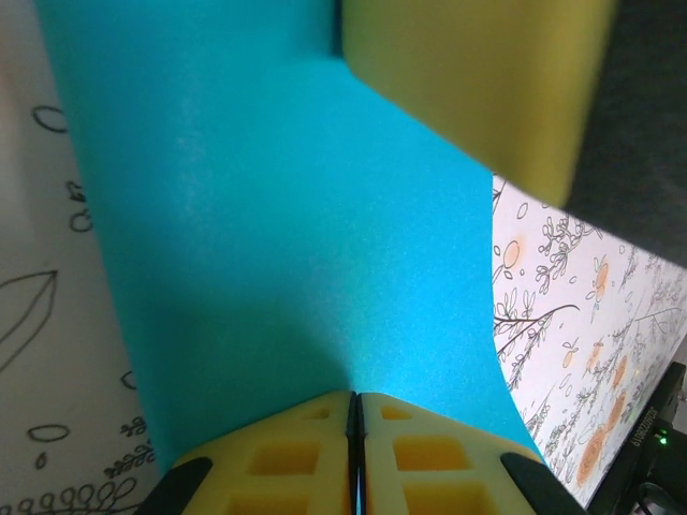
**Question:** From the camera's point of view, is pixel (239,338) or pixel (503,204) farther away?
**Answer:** pixel (503,204)

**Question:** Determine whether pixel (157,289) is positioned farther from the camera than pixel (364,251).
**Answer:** no

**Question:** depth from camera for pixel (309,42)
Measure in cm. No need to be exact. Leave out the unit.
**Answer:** 7

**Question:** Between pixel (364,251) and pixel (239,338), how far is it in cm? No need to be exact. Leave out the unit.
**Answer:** 3

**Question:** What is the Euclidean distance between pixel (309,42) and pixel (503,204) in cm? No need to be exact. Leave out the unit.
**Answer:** 8

